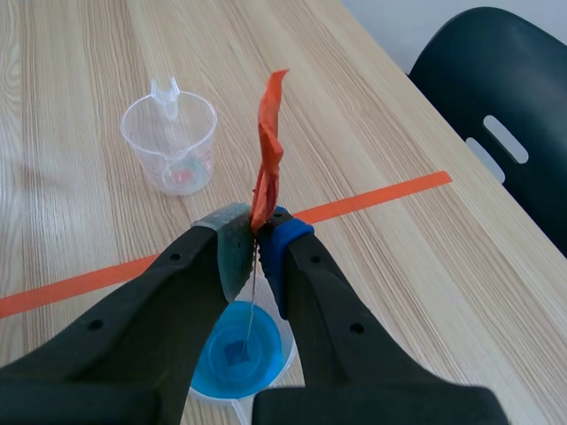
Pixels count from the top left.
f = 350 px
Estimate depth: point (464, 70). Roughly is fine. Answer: About 62 cm
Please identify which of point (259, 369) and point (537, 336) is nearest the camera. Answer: Point (259, 369)
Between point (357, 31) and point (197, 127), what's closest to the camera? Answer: Point (197, 127)
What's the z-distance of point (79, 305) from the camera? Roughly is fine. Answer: About 33 cm
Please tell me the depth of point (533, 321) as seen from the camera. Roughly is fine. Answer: About 36 cm
